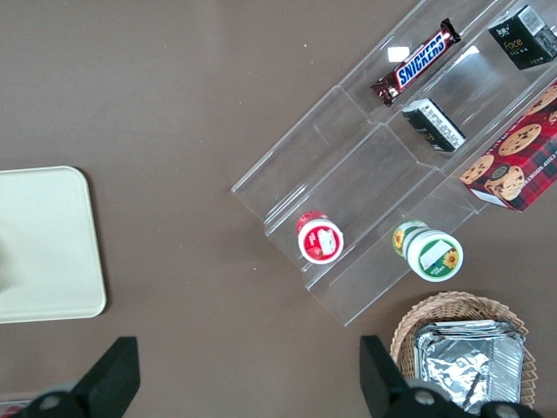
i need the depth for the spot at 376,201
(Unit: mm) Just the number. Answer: 607
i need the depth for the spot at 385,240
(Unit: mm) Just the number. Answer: 584
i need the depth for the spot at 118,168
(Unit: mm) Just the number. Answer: 603
